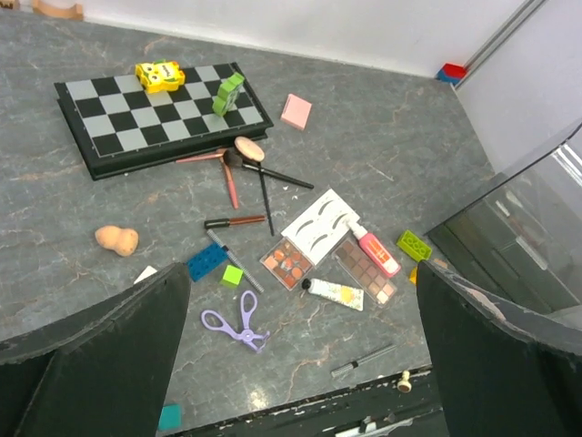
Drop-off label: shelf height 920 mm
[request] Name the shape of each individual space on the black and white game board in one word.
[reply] Square
[request] Quick one: depth of the curler at <247, 335>, in cm?
[reply] From the viewpoint of this photo, the curler at <247, 335> is 56.0 cm away.
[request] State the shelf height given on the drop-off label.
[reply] 920 mm
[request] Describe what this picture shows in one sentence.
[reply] A gripper's view looks down on a grey marbled surface scattered with makeup items, small toys and a folded checkered game board.
[request] Give me the depth of the spot at <142, 417>. [cm]
[reply] The spot at <142, 417> lies at roughly 10.5 cm from the camera.
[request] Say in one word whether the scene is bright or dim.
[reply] Bright
[request] If I'm looking through this camera, how far away is the spot at <125, 353>, in cm?
[reply] Along the camera's viewing axis, the spot at <125, 353> is 9.6 cm out.
